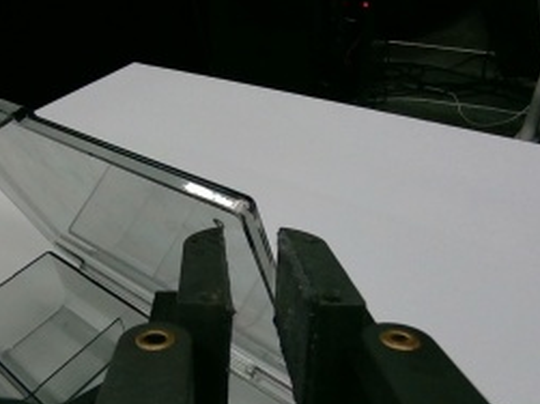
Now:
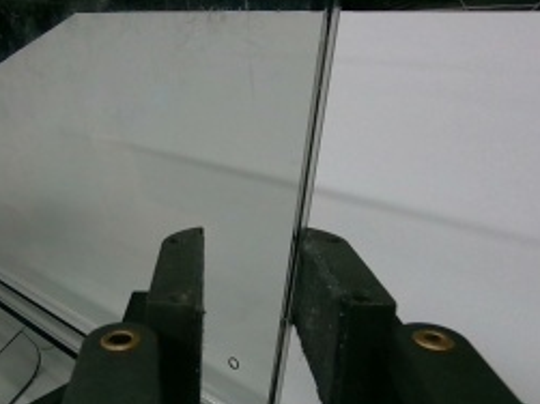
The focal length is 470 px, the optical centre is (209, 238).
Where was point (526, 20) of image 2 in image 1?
[505, 144]
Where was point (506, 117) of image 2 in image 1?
[484, 216]
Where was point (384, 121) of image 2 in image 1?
[393, 204]
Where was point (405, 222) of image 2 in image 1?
[404, 282]
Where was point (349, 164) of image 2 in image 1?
[365, 232]
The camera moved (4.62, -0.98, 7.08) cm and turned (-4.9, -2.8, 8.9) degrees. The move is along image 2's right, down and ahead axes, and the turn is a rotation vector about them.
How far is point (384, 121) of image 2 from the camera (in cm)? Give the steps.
In image 1: (393, 204)
Lens distortion: small
Corrected for the turn = (393, 204) rotated by (4.9, 2.8, -8.9) degrees = (412, 131)
Parallax in x = 412 - 384 = 28 px
Pixels from centre = 412 - 209 = 203 px
Depth = (focal length * move right - pixels from centre * move ahead) / parallax = (470 * 4.62 - 203 * 7.08) / 28 = (2171.4 - 1437.24) / 28 = 734.16 / 28 = 26.2 cm
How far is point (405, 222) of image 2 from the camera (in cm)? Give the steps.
In image 1: (404, 282)
Lens distortion: small
Corrected for the turn = (404, 282) rotated by (4.9, 2.8, -8.9) degrees = (433, 209)
Parallax in x = 433 - 405 = 28 px
Pixels from centre = 433 - 209 = 224 px
Depth = (focal length * move right - pixels from centre * move ahead) / parallax = (470 * 4.62 - 224 * 7.08) / 28 = (2171.4 - 1585.92) / 28 = 585.48 / 28 = 20.9 cm
